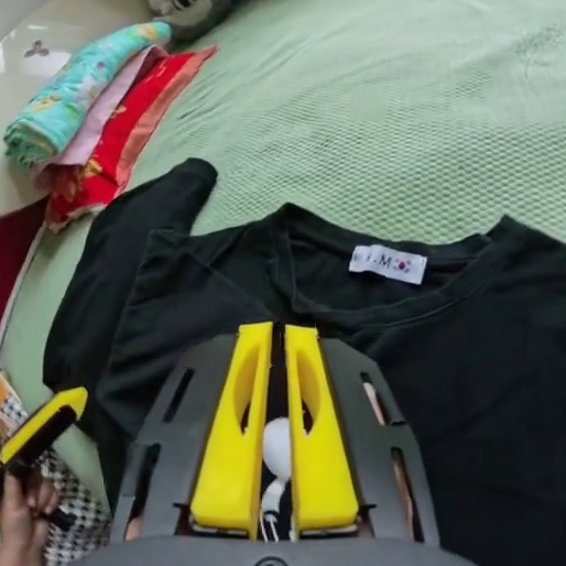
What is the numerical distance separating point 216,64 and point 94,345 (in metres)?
0.830

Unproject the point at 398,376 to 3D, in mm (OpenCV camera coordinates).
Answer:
(85, 66, 208)

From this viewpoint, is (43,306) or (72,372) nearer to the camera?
(72,372)

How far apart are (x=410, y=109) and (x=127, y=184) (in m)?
0.645

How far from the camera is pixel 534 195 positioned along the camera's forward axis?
207 mm

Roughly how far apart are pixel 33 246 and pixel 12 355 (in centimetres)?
36.0

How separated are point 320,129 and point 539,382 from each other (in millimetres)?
360

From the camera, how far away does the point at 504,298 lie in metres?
0.188

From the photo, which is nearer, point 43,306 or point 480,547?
point 480,547

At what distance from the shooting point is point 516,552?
10.9 cm

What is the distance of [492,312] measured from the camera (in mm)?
190

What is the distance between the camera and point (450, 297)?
0.211 m

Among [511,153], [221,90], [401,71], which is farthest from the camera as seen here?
[221,90]

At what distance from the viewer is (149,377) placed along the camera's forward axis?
1.007ft

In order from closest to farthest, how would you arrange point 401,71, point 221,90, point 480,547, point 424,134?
point 480,547 → point 424,134 → point 401,71 → point 221,90

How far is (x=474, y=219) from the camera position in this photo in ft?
0.759

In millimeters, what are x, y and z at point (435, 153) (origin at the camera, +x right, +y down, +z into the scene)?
(147, -132, 272)

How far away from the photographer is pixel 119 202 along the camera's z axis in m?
0.502

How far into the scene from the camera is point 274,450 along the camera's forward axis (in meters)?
0.231

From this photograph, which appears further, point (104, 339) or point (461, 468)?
point (104, 339)

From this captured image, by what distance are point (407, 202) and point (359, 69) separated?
0.930 feet

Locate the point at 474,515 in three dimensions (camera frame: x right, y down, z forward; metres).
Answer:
(0.128, 0.145, 0.138)

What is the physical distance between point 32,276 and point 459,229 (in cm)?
109.4
